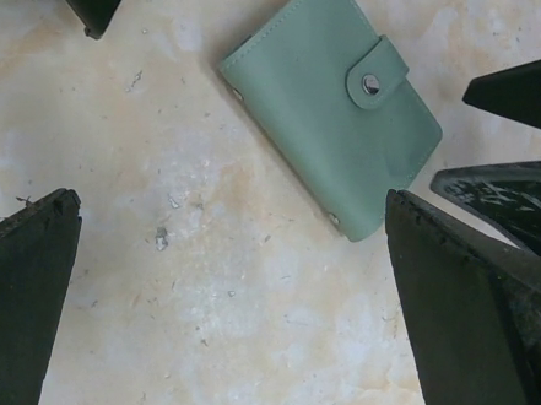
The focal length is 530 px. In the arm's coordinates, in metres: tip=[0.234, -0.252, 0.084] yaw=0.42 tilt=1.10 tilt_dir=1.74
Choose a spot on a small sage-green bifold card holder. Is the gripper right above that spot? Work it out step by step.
Small sage-green bifold card holder: pixel (314, 74)
Spot straight below the gripper: (153, 210)
Error right in the picture ≈ 0.065 m
Error up in the picture ≈ 0.059 m
Picture right, in the arm's axes = (cos(yaw), sin(yaw)) = (cos(0.42), sin(0.42)) = (0.913, 0.408)
Picture up, in the arm's axes = (-sin(yaw), cos(yaw)) = (-0.408, 0.913)
Move = error right · picture right + error up · picture up = 0.065 · (0.913, 0.408) + 0.059 · (-0.408, 0.913) = (0.035, 0.080) m
Target = tip + move = (0.234, -0.252) + (0.035, 0.080) = (0.269, -0.172) m
Distance to move = √(0.035² + 0.080²) = 0.087 m
Lined up (within 0.02 m)? 0.087 ≥ 0.02, so no
